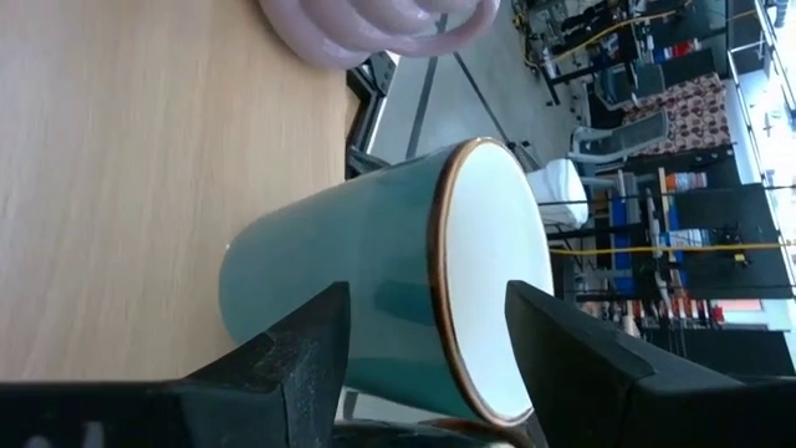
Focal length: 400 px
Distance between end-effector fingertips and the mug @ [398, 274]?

approx 11 millimeters

